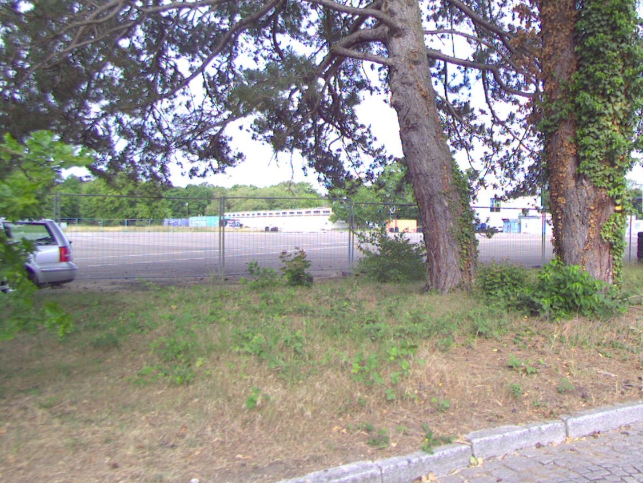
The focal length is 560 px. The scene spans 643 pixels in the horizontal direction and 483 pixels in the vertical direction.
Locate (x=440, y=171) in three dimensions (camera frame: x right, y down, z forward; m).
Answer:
(1.88, -1.05, 8.71)

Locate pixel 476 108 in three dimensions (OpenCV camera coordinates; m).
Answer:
(3.54, -2.91, 12.43)

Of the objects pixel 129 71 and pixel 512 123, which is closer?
pixel 129 71

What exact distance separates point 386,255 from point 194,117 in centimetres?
554

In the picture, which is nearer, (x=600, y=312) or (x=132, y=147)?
(x=600, y=312)

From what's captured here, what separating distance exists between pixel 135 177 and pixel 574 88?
371 inches

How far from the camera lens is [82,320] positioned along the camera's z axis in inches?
297

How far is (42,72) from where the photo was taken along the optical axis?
7517 millimetres

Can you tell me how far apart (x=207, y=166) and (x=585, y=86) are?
9975 millimetres

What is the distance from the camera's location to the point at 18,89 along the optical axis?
699 centimetres

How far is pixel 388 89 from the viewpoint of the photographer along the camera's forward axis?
9321 millimetres

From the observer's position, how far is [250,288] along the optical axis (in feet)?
30.9

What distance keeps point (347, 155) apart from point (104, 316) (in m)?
9.51

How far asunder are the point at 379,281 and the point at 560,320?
5.02 m

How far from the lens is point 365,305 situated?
8.05 m

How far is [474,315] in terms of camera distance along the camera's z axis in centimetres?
650

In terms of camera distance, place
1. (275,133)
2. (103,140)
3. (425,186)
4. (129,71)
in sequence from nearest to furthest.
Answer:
(425,186), (129,71), (103,140), (275,133)

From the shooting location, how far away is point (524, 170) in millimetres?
14253

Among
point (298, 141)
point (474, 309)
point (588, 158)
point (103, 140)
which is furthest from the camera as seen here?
point (298, 141)

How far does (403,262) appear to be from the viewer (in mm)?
13342

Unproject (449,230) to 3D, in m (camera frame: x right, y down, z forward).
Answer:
(2.02, -0.17, 8.71)

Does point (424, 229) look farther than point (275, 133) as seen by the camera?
No

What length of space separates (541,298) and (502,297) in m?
0.73
